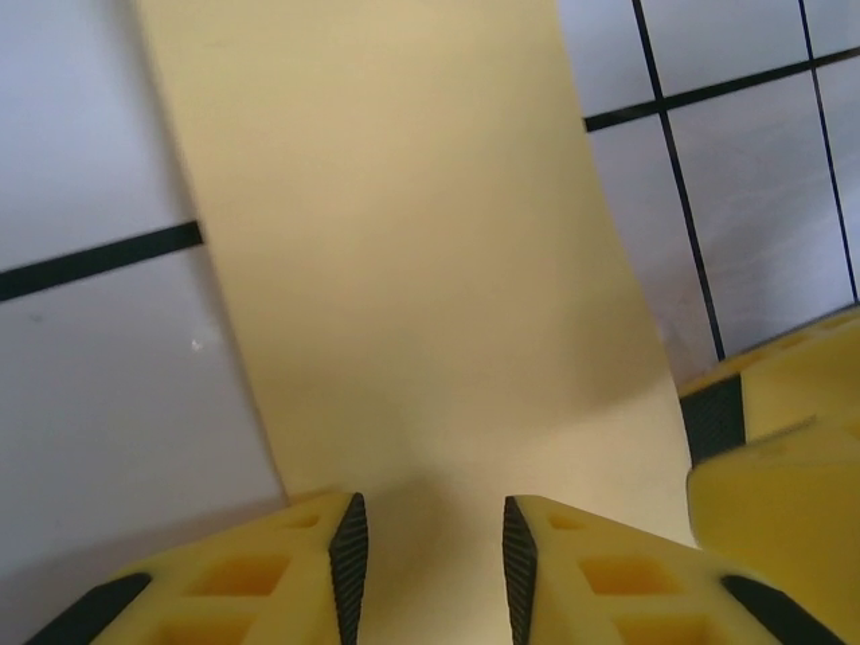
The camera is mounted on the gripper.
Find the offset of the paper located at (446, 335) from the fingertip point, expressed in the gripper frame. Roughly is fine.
0.00 meters right, 0.02 meters up and 0.03 meters forward

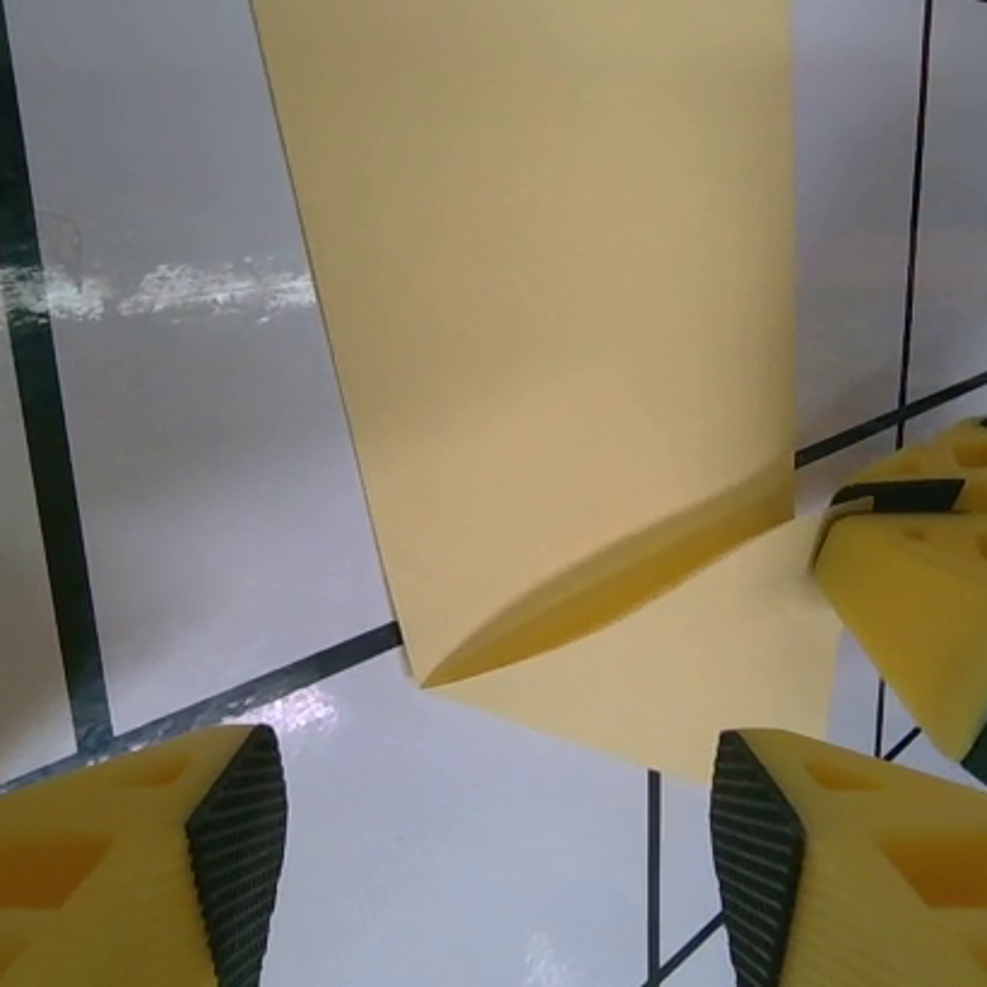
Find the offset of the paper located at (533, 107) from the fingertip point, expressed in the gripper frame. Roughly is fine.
0.01 meters right, 0.05 meters up and 0.07 meters forward

